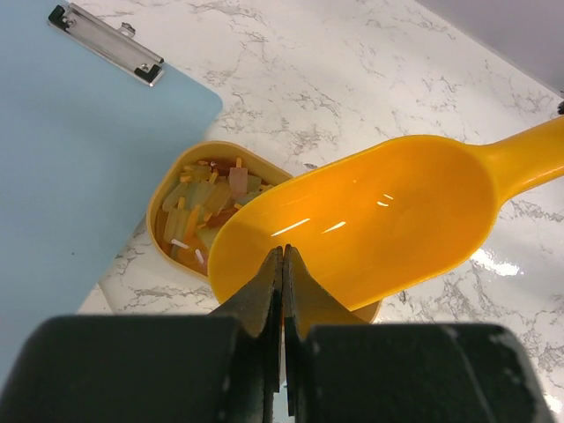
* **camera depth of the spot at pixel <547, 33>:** 0.471 m.
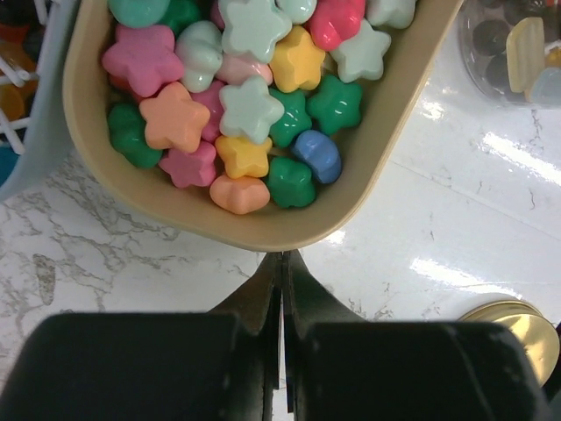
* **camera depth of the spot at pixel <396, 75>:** 0.126 m.
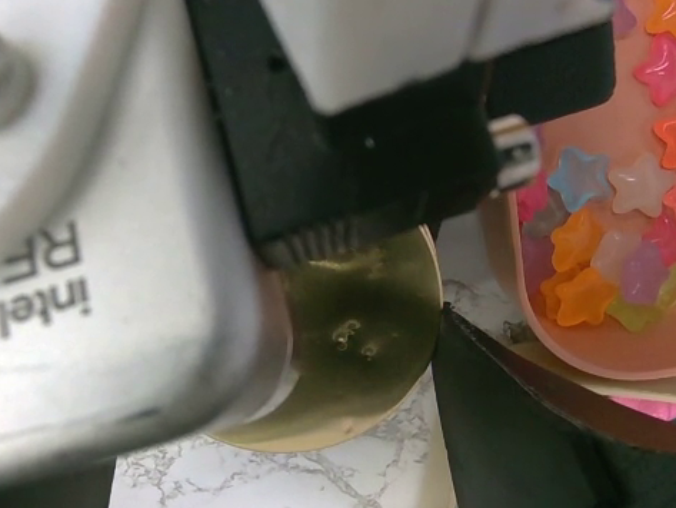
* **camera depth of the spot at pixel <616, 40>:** 0.183 m.
